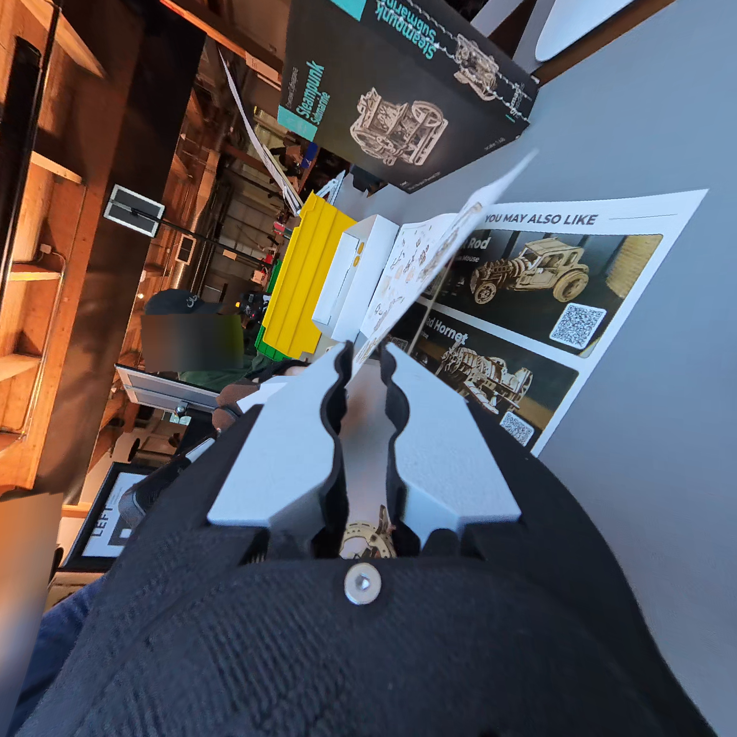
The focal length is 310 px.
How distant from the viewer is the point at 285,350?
59.3 centimetres

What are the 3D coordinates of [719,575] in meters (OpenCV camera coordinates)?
(0.100, 0.059, 0.088)

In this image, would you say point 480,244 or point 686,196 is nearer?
point 686,196

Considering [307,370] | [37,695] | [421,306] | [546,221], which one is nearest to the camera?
[307,370]

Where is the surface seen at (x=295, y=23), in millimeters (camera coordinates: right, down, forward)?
(-47, -221, 198)

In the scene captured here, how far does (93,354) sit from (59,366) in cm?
45.0

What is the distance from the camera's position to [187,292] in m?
1.51

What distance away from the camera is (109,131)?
153.28 inches

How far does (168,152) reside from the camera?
4144 millimetres

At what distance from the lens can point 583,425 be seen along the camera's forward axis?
0.432ft

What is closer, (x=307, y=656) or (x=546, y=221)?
(x=307, y=656)

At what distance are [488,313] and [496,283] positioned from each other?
0.02m

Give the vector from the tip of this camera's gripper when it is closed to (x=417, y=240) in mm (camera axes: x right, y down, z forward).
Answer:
(53, -123, 175)

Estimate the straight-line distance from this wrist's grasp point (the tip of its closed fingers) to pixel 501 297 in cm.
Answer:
9.9

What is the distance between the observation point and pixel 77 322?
4.39 m

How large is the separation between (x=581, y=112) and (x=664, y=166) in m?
0.08

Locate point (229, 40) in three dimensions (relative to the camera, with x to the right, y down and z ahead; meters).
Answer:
(-1.784, -4.217, 3.976)

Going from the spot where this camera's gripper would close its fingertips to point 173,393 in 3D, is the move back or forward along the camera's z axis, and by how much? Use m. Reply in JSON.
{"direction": "forward", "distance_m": 0.695}

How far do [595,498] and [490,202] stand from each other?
16.2 cm

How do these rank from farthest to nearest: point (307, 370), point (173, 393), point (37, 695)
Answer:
point (173, 393)
point (37, 695)
point (307, 370)

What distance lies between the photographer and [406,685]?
40 millimetres

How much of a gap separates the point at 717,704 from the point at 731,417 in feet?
0.25

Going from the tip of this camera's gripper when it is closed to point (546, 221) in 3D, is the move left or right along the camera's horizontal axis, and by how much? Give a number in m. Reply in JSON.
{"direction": "right", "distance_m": 0.105}

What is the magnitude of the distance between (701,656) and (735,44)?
0.717 feet

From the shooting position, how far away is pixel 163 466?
0.23 m

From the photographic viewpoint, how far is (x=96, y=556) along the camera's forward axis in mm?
744

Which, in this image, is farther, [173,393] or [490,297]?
[173,393]
